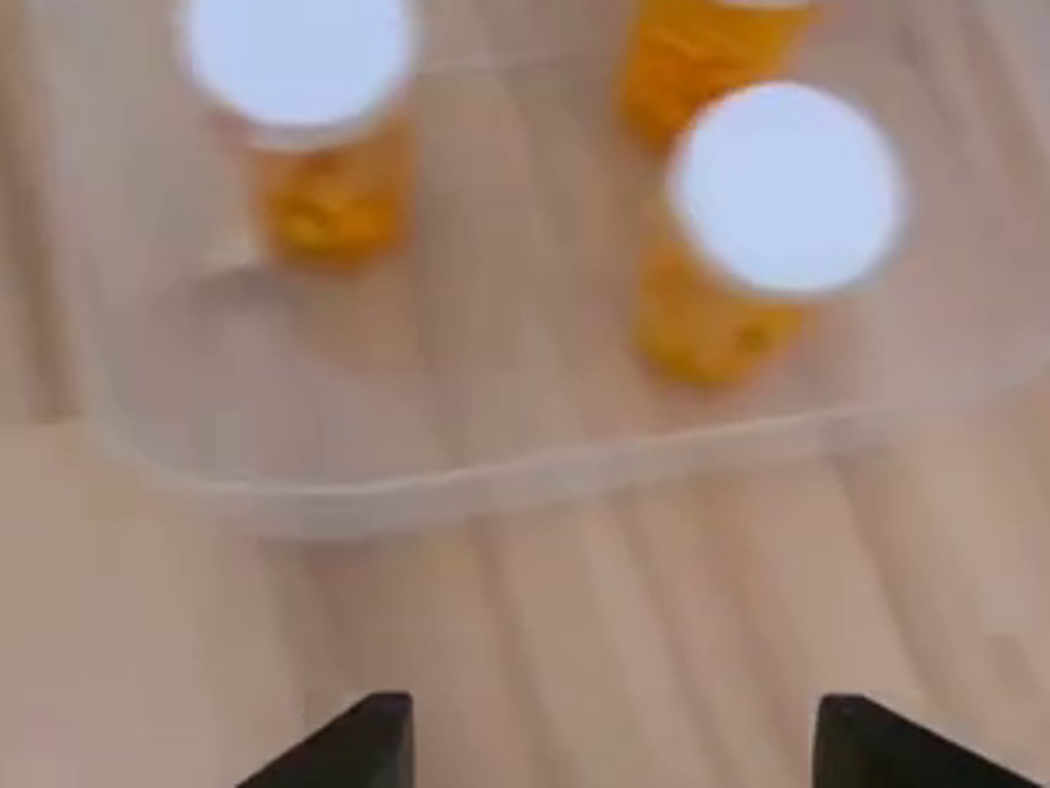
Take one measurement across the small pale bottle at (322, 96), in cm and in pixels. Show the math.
True size ≈ 3.8 cm
Edge pixels: (204, 96), (404, 96)
Size in pixels = 404 - 204 = 200 px
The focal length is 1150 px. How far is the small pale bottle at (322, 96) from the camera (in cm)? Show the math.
Depth = focal length × true size / size in pixels = 1150 × 3.8 / 200 = 21.9 cm
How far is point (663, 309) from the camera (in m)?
0.265
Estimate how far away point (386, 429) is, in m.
0.278
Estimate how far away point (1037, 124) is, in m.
0.314
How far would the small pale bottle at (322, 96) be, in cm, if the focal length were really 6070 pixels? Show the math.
Depth = focal length × true size / size in pixels = 6070 × 3.8 / 200 = 115.3 cm
